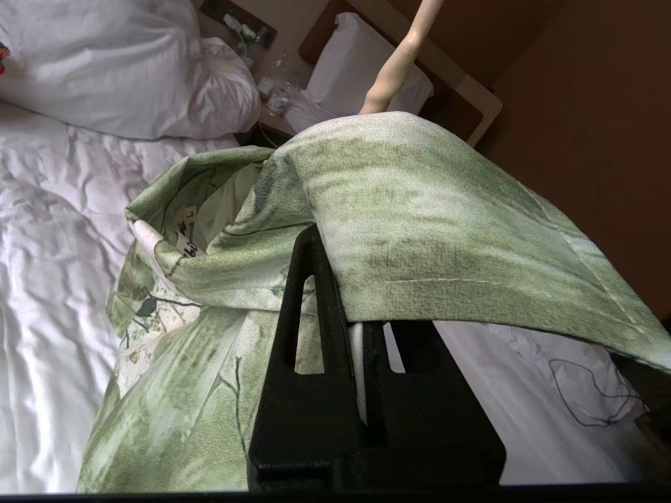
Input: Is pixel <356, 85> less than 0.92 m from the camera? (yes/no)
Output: No.
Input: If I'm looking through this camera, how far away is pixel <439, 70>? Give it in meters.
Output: 2.58
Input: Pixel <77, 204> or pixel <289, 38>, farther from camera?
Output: pixel <289, 38>
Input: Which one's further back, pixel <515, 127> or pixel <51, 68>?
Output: pixel <515, 127>
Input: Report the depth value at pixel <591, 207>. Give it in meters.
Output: 2.29
